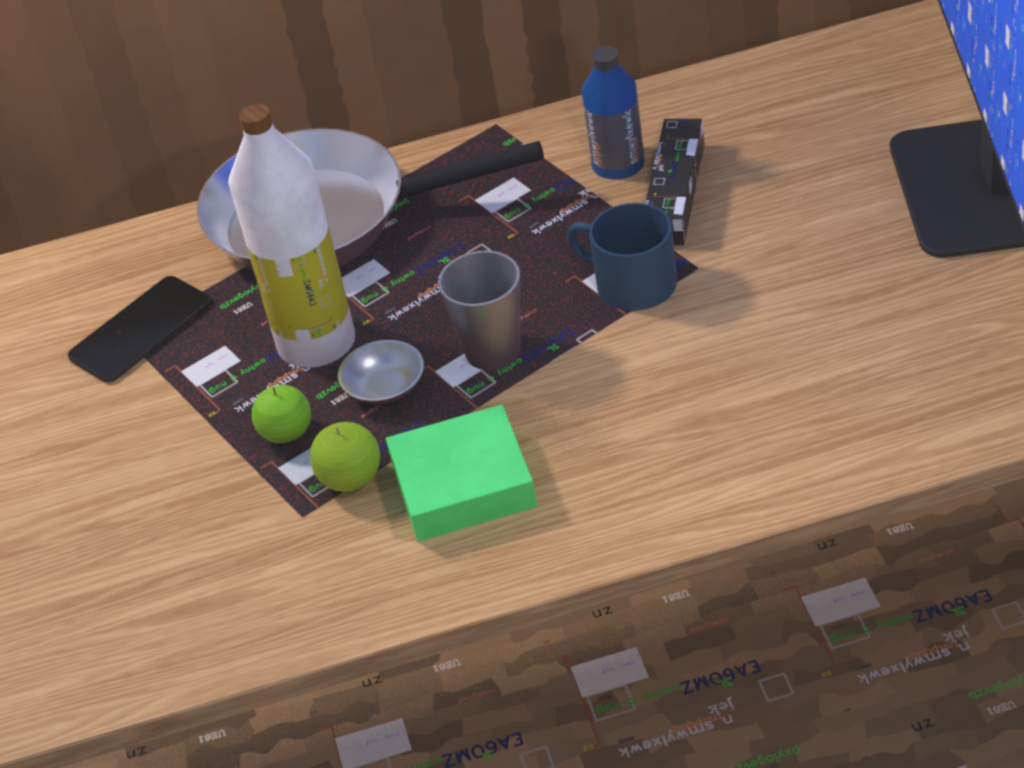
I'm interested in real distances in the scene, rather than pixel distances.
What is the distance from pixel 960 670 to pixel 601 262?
0.85 metres

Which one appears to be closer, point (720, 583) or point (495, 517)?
point (495, 517)

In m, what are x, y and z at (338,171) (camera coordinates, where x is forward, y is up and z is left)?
(2.496, 0.254, 0.208)

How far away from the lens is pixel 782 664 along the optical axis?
275.2 centimetres

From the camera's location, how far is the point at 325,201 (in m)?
2.46

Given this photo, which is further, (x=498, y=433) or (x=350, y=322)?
(x=350, y=322)

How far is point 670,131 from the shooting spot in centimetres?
240.8

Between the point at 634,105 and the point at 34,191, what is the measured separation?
0.83 meters

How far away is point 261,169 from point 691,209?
0.53m

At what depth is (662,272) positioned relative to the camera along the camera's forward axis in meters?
2.23

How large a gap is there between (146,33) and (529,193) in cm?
55.1

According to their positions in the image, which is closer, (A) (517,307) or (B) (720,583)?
(A) (517,307)

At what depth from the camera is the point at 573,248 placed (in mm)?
2294

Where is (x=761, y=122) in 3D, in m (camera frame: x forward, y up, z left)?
(2.462, 0.309, -0.295)

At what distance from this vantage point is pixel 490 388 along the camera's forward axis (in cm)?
220.0

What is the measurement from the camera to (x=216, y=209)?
244.3 centimetres

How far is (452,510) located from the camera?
2042 millimetres
